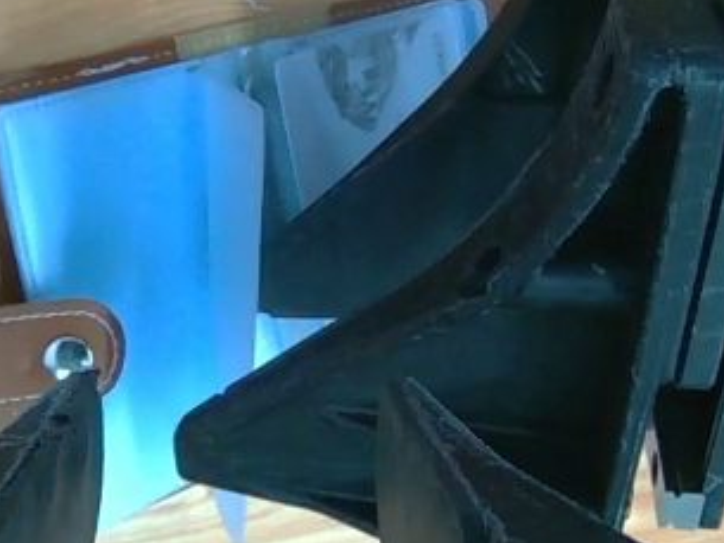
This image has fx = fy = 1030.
Q: Give me the depth of the credit cards at (369,77). Give it in centimeters. Format: JSON
A: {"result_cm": 25.1}
Q: Estimate the camera's range to the spot at pixel (677,456). Give it in centimeters. Format: JSON
A: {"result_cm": 17.7}
Q: Which would the camera see as farther away: the spot at pixel (456,449) or the spot at pixel (134,186)? Format: JSON
A: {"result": "spot at pixel (134,186)"}
Q: What's the camera depth reading for the spot at pixel (108,359) in centimeters? Format: JSON
A: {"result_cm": 19.7}
